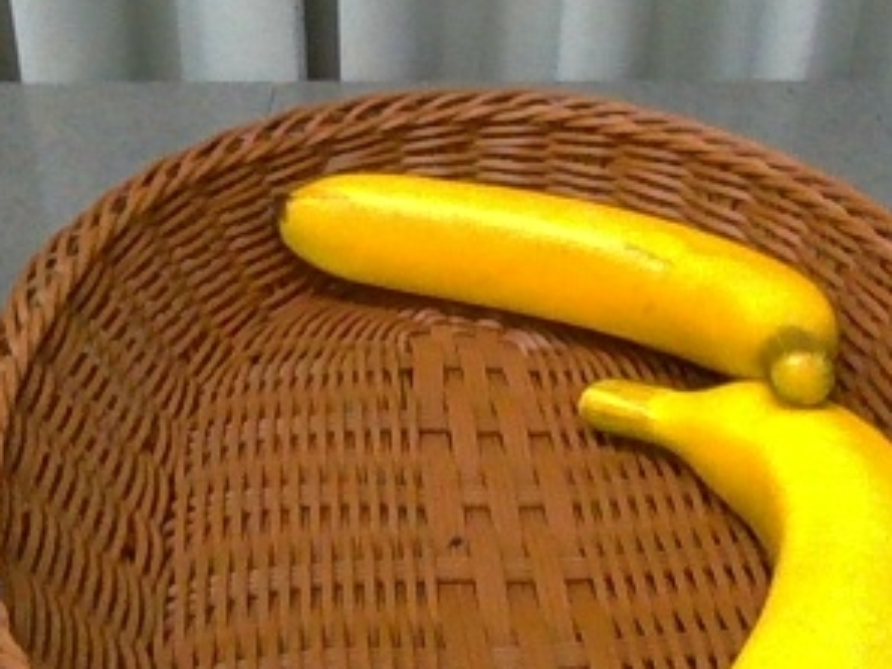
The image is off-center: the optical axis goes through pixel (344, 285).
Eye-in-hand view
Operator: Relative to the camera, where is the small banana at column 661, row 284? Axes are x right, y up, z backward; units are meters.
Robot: [0.093, 0.000, -0.353]
